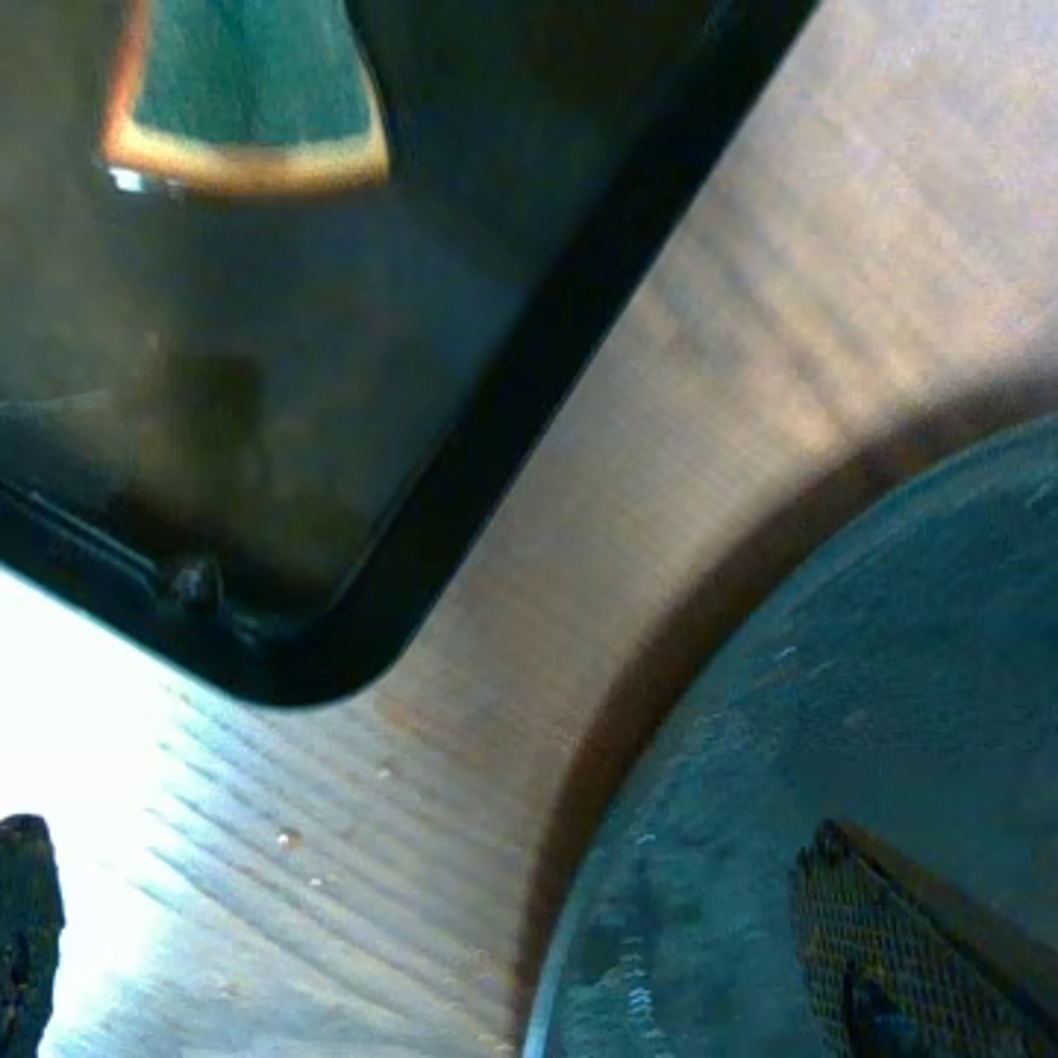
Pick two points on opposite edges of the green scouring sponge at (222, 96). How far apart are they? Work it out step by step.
Actual size ≈ 5.0 cm
Edges: (110, 96), (377, 96)
Apparent size = 377 - 110 = 267 px
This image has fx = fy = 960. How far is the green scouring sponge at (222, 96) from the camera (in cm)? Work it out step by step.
Depth = focal length × actual size / apparent size = 960 × 5.0 / 267 = 18.0 cm
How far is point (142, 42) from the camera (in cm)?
17.0
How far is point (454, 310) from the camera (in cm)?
21.9
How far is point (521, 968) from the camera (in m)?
0.248
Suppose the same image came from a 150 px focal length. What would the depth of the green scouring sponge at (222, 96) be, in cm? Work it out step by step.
Depth = focal length × actual size / apparent size = 150 × 5.0 / 267 = 2.8 cm
